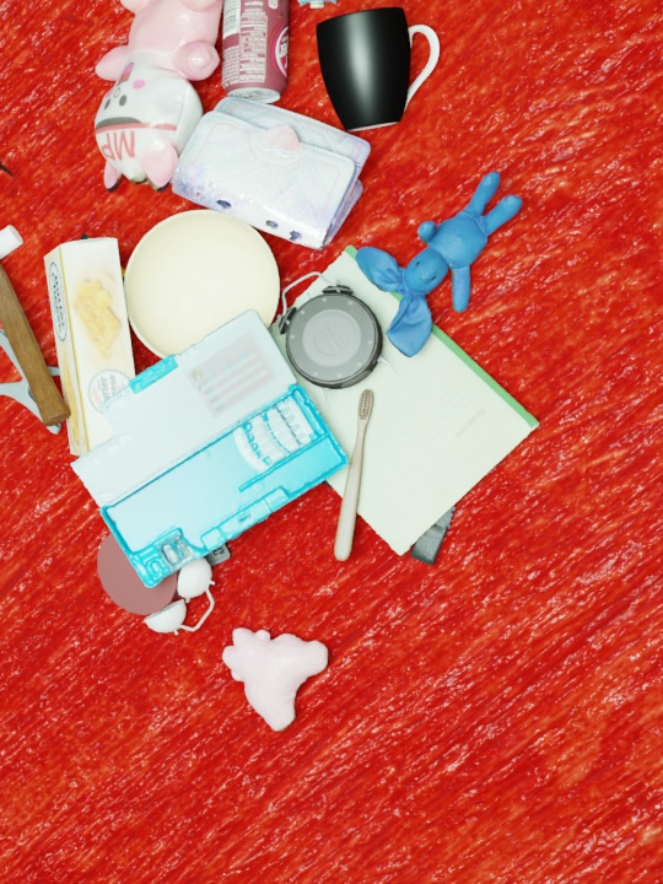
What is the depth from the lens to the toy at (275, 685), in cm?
111.3
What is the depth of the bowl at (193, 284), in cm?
110.4
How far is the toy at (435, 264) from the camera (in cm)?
105.3
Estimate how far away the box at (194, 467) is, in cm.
106.7
